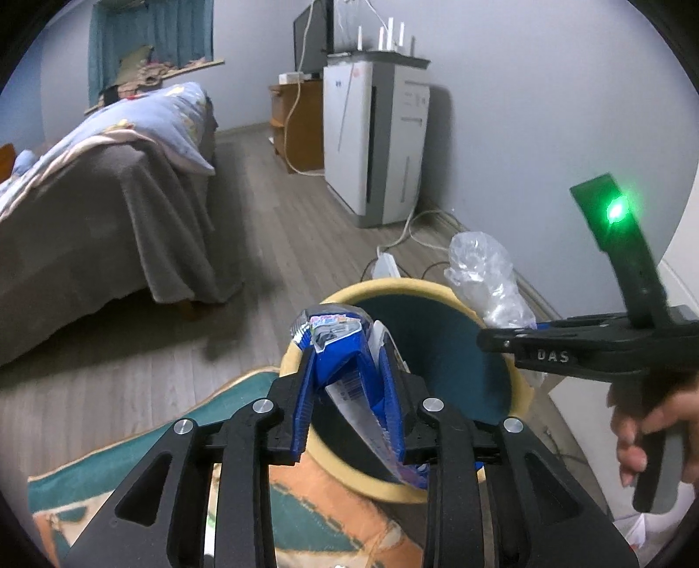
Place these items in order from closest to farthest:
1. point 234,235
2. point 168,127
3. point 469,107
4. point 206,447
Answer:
point 206,447 → point 168,127 → point 469,107 → point 234,235

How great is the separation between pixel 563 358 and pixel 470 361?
0.243 m

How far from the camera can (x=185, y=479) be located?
0.045 m

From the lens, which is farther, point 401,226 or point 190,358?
point 401,226

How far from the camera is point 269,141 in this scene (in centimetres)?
191.8

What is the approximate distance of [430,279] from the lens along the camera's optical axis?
739mm

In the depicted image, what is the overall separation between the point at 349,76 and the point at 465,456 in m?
0.888

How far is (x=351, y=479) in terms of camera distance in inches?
6.81

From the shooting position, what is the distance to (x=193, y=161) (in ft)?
1.478

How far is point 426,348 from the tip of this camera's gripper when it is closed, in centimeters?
28.4

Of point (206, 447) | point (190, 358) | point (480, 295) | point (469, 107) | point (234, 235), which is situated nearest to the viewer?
point (206, 447)

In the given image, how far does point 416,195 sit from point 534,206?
0.452 metres

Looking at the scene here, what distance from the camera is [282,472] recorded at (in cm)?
19.4

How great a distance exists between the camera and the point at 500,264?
0.646 ft

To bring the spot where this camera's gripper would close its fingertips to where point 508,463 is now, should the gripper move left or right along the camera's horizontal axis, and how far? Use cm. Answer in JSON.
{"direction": "right", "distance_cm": 4.3}

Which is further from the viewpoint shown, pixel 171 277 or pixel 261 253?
pixel 261 253

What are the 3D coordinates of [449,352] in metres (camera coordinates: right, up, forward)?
(0.142, -0.092, 0.360)

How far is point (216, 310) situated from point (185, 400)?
0.255m

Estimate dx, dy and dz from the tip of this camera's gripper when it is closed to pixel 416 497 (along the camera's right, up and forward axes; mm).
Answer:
(53, -129, 29)

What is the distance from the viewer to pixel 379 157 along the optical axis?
0.754 metres

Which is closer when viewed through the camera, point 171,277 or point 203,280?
point 171,277

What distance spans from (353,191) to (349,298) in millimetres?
646

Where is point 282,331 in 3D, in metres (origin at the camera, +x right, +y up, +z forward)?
(-0.156, -0.097, 0.598)

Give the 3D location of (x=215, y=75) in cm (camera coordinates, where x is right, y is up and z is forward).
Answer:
(-134.3, 212.1, 178.8)

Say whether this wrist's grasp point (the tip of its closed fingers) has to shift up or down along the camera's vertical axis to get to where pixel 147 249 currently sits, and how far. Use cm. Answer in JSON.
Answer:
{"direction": "up", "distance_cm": 10.7}

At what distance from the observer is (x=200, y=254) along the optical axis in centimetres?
54.3

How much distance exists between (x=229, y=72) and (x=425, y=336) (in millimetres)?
2959
